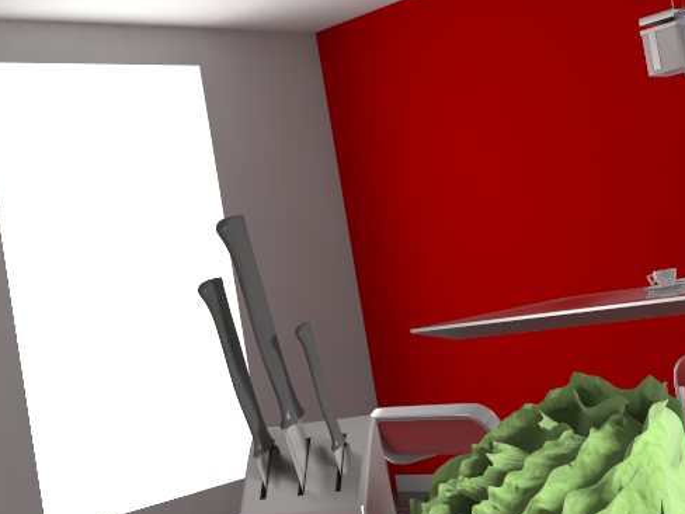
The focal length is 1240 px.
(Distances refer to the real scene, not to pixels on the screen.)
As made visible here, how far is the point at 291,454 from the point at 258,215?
5.70 metres

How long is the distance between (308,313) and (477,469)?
5.99m

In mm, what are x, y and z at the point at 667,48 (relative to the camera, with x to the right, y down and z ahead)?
(848, -546, 3302)

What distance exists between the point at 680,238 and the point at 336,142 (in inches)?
83.9

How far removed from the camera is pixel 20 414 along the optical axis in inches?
210

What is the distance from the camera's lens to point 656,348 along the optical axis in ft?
18.9

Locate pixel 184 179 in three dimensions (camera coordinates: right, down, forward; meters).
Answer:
(-0.83, -0.41, 6.52)

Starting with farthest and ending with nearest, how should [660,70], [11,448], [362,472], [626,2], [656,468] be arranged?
[626,2] > [11,448] > [660,70] > [362,472] > [656,468]

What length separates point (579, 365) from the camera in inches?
238

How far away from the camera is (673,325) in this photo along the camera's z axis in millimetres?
5681

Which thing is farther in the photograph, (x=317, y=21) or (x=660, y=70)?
(x=317, y=21)

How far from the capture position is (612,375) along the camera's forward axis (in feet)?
19.4

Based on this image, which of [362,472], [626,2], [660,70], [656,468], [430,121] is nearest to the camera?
[656,468]

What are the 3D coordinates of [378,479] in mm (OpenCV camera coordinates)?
(24, 152, 854)

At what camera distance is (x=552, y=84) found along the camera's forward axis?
5987 millimetres

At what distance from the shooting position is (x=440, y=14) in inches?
252

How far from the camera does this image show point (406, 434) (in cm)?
297

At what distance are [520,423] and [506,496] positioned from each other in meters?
0.09

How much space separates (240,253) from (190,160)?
5751 mm

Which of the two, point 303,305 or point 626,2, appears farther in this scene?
point 303,305

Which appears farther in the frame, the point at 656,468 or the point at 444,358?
the point at 444,358

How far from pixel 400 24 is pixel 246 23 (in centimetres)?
82

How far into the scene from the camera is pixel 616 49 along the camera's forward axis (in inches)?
226
